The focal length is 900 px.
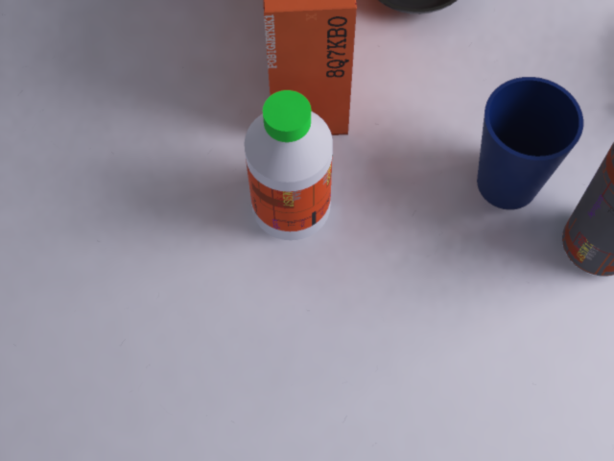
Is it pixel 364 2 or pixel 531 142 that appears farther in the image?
pixel 364 2

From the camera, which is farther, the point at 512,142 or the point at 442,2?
the point at 442,2

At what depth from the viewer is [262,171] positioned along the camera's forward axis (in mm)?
580

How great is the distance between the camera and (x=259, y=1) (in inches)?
29.68

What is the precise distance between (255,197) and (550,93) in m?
0.213

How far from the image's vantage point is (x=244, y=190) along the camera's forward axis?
0.677 metres

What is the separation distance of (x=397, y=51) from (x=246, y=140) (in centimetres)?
20.0

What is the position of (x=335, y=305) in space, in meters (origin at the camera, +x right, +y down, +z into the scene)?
(0.020, 0.053, 0.637)

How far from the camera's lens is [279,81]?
627 mm

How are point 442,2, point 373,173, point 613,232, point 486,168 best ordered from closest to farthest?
point 613,232 < point 486,168 < point 373,173 < point 442,2

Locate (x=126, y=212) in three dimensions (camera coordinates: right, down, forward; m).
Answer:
(-0.134, -0.013, 0.670)

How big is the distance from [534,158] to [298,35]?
0.172 m

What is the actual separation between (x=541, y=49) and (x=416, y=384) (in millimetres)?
301

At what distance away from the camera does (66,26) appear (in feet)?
2.441

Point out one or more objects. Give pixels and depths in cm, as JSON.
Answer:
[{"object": "cup", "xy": [528, 131], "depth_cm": 65.3}]

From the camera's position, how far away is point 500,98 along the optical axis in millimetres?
616

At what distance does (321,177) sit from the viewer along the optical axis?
1.948 ft

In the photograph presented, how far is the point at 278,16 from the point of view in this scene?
1.854 ft
